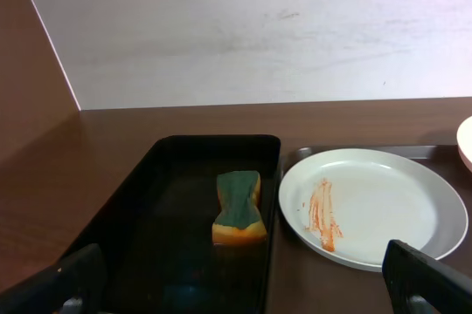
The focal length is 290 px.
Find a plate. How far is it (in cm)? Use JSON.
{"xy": [363, 199], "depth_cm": 33.2}
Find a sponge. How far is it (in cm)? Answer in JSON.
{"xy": [239, 227], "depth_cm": 28.3}
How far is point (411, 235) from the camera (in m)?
0.28
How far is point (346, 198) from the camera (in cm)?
33.6
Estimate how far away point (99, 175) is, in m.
0.44
